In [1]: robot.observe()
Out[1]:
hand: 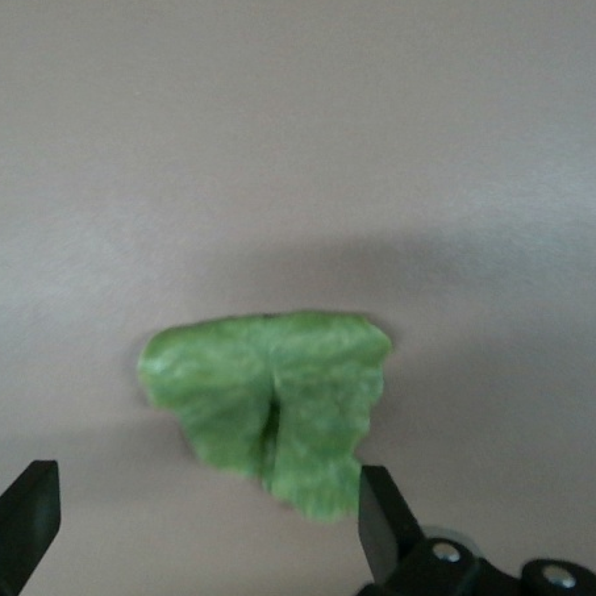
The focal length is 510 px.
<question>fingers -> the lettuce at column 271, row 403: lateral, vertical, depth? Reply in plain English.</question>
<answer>2 cm to the right, 0 cm up and 9 cm forward in the hand's frame.</answer>
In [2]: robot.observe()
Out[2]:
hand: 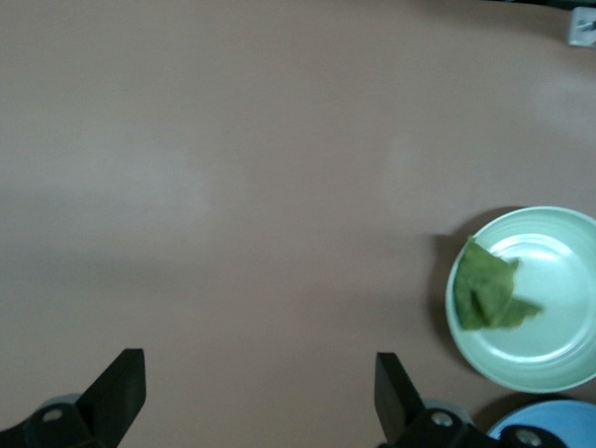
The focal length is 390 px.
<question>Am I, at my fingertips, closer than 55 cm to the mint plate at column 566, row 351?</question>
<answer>yep</answer>
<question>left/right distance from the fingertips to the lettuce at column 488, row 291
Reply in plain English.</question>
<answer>Roughly 22 cm to the right for the lettuce at column 488, row 291.</answer>
